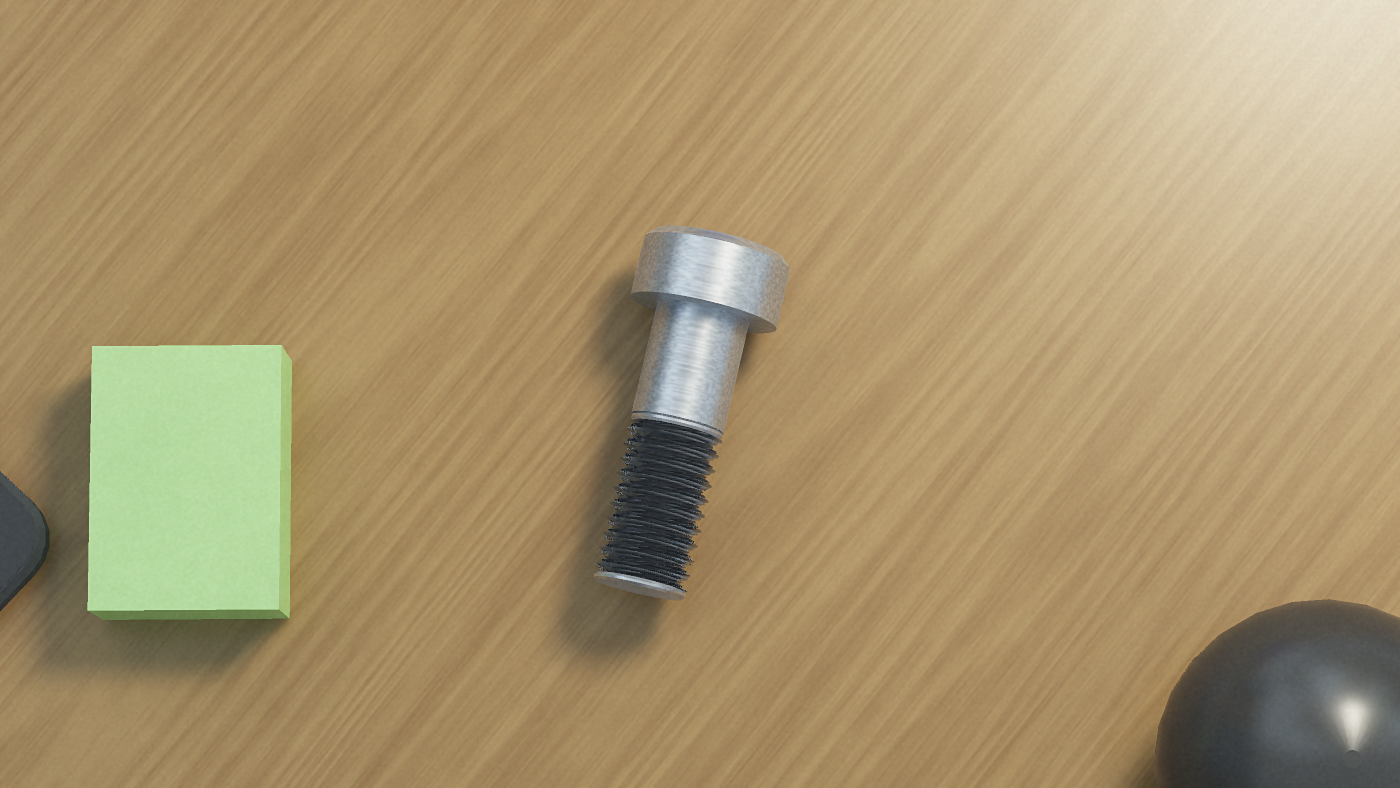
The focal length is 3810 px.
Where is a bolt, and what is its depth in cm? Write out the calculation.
Location: (684, 394)
Edge pixels: (637, 592), (722, 233)
Apparent size = √((722 − 637)² + (592 − 233)²) = 369 px
Physical size ≈ 7.5 cm
Distance = focal length × physical size ÷ apparent size = 3810 × 7.5 ÷ 369 = 77.4 cm
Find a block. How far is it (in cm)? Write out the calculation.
Location: (190, 482)
Edge pixels: (188, 618), (191, 346)
Apparent size = √((191 − 188)² + (618 − 346)²) = 272 px
Physical size ≈ 5.6 cm
Distance = focal length × physical size ÷ apparent size = 3810 × 5.6 ÷ 272 = 78.4 cm
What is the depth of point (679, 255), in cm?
77.5
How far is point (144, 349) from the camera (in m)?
0.780
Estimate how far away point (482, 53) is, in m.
0.811
